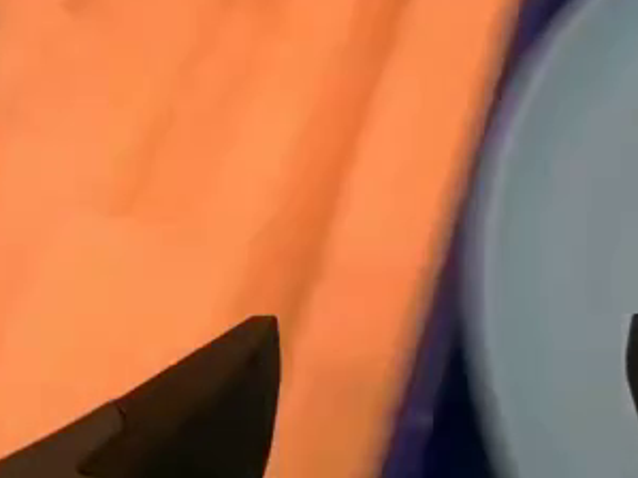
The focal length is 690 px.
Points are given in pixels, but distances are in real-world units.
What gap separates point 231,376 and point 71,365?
0.505 ft

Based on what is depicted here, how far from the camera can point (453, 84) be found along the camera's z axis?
0.727 ft

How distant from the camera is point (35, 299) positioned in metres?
0.234

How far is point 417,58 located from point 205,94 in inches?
3.02

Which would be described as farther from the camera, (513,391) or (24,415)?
(24,415)

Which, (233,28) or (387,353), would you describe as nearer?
(387,353)

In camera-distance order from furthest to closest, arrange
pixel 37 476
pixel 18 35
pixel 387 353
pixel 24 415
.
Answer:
pixel 18 35 → pixel 24 415 → pixel 387 353 → pixel 37 476

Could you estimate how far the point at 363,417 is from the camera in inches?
7.32

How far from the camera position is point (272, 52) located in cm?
24.9

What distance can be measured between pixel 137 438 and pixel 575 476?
124 mm

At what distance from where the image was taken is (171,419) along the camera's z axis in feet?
0.233

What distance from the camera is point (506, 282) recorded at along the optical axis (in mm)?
173

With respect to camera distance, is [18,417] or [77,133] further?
[77,133]

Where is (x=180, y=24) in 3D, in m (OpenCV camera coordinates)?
(-0.052, -0.082, 0.267)

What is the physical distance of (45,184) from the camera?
253 mm

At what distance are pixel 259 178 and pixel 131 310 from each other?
0.191ft

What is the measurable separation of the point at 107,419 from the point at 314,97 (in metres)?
0.178

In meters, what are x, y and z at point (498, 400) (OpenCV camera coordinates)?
(0.042, 0.037, 0.157)

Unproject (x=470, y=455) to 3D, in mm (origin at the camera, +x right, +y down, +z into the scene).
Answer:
(39, 55, 172)

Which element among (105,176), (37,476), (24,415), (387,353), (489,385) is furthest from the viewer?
(105,176)

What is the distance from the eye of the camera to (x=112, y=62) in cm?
26.8

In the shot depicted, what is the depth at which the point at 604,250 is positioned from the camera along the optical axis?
183 mm
